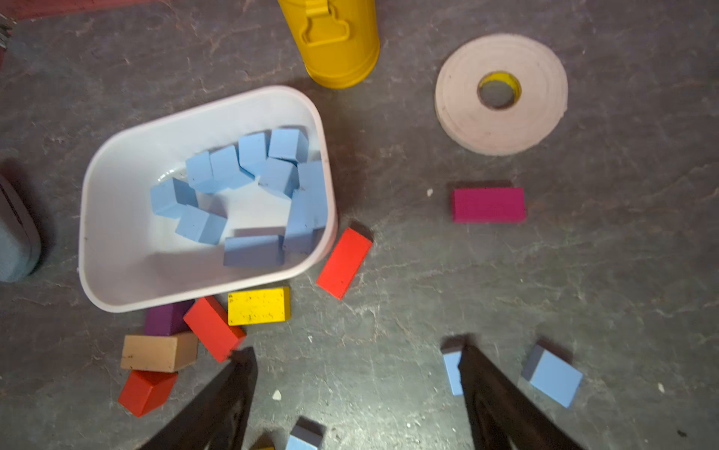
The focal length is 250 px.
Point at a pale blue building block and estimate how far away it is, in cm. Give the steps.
Location: (548, 372)
Edge pixels: (542, 391), (563, 360)
Size in the image = √((563 − 542)² + (391 − 360)²) = 37 px
Physical size ≈ 2.9 cm
Depth = focal length × physical size / size in the image = 250 × 2.9 / 37 = 19.6 cm
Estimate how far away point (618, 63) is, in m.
0.250
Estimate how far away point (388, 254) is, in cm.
25.3
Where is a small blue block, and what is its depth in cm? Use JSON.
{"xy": [200, 225], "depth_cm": 25.5}
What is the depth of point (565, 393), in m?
0.198
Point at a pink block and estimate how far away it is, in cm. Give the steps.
Location: (490, 205)
Edge pixels: (452, 205), (524, 205)
Size in the image = 524 − 452 = 72 px
Physical size ≈ 6.3 cm
Depth = focal length × physical size / size in the image = 250 × 6.3 / 72 = 21.9 cm
